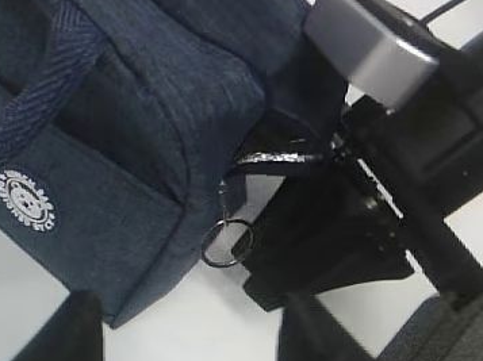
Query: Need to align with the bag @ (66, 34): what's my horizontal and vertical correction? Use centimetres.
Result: 3.9 left, 3.8 up
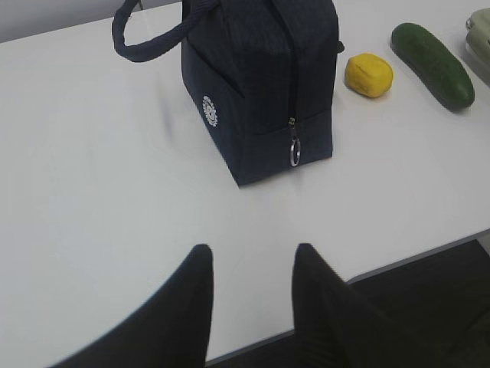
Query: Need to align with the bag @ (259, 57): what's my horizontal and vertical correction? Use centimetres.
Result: 0.8 right, 4.9 up
